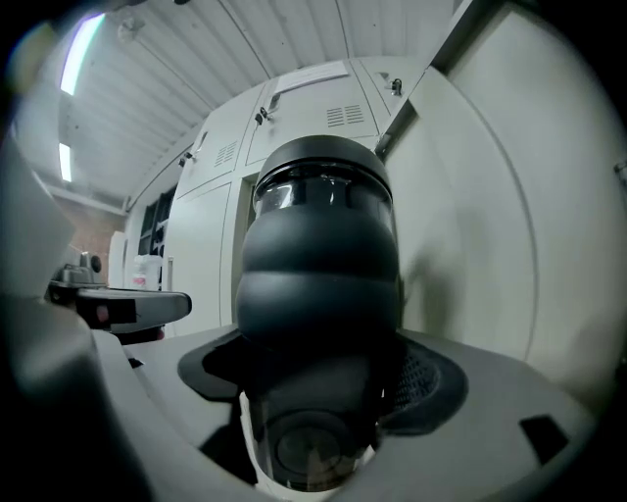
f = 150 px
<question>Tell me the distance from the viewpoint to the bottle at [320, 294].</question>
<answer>Seen from the camera, the bottle at [320, 294] lies at a depth of 6.4 cm.</answer>
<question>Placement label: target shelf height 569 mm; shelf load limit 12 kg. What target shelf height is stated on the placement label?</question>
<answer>The stated target shelf height is 569 mm.</answer>
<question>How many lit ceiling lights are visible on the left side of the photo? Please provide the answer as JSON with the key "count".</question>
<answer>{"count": 2}</answer>
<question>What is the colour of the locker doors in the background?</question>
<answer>The locker doors are a pale grey or off-white colour.</answer>
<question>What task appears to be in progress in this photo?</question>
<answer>The gripper appears to be grasping or handling a dark, rounded container.</answer>
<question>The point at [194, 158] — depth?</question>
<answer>Relative to the camera, the point at [194, 158] sits at a depth of 35.8 cm.</answer>
